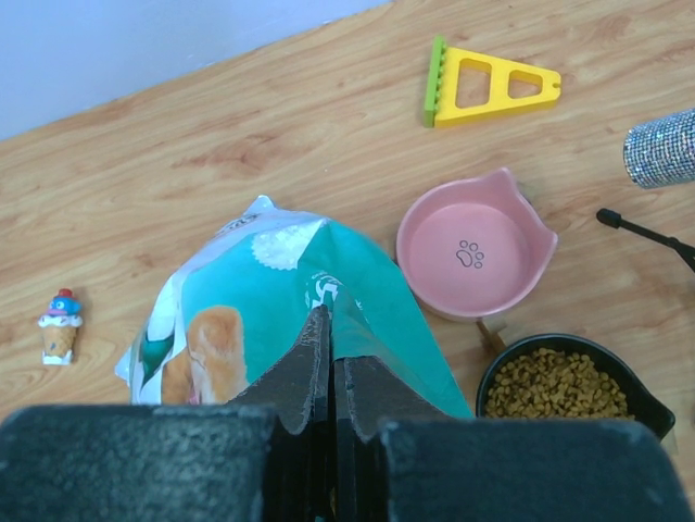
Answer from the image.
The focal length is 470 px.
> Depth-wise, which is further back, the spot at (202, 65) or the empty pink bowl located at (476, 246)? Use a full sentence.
Measured from the camera, the farther of the spot at (202, 65) and the empty pink bowl located at (476, 246) is the spot at (202, 65).
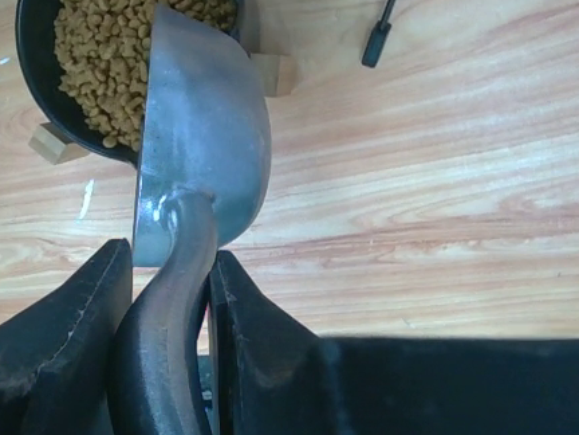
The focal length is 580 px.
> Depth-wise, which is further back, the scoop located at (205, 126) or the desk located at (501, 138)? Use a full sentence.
Measured from the camera, the farther of the scoop located at (205, 126) and the desk located at (501, 138) is the desk.
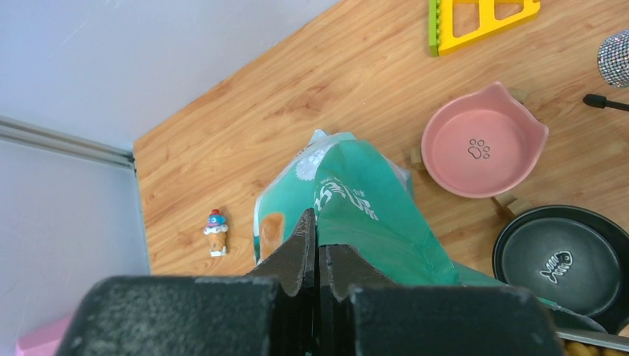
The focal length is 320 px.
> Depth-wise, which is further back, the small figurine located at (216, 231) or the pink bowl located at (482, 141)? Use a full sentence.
Measured from the camera, the farther of the small figurine located at (216, 231) and the pink bowl located at (482, 141) is the small figurine.
